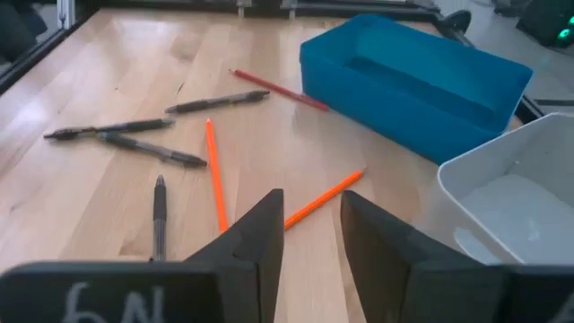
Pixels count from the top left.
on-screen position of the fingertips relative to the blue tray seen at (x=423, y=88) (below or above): Below
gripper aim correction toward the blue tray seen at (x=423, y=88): Right 20 cm, up 0 cm
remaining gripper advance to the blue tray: 36 cm
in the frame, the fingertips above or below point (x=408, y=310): Above
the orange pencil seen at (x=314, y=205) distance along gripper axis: 16 cm
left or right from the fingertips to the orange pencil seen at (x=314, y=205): Right
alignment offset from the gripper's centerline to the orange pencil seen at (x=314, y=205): Right 2 cm, down 9 cm
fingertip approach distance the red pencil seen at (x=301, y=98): 32 cm
